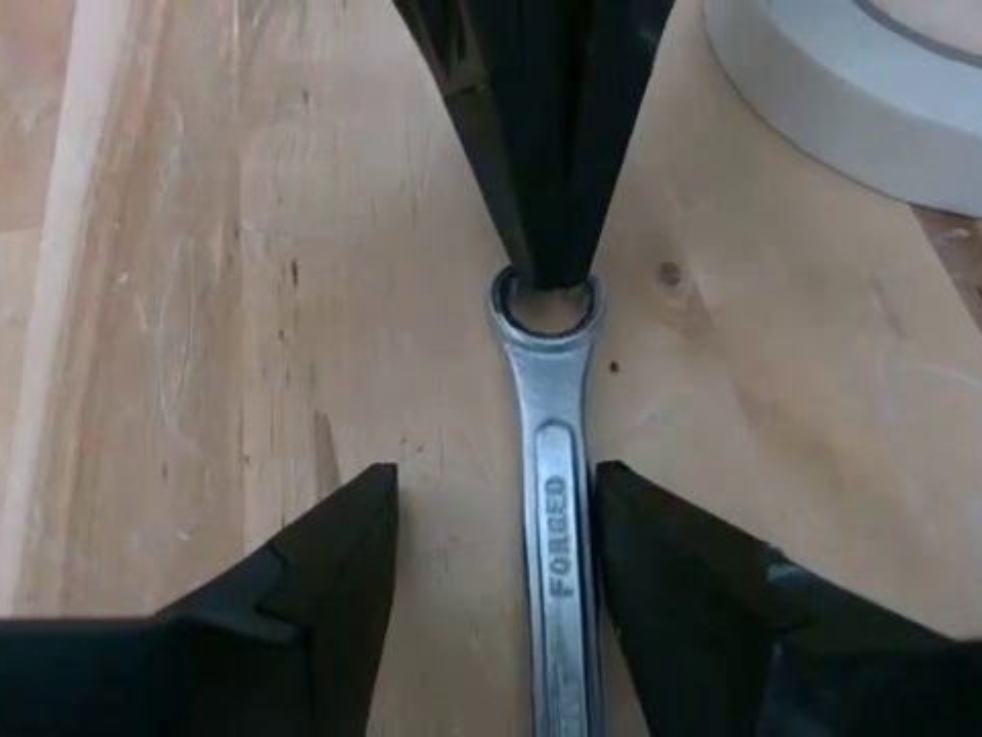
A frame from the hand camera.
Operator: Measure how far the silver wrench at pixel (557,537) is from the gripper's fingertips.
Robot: approx. 1.1 inches
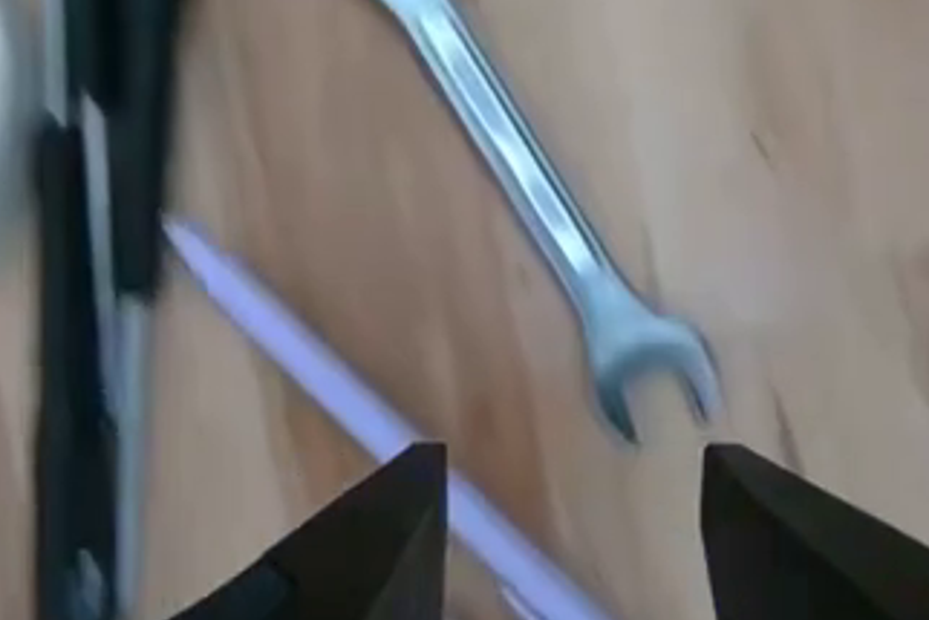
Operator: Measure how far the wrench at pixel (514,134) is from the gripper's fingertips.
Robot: approx. 3.6 inches
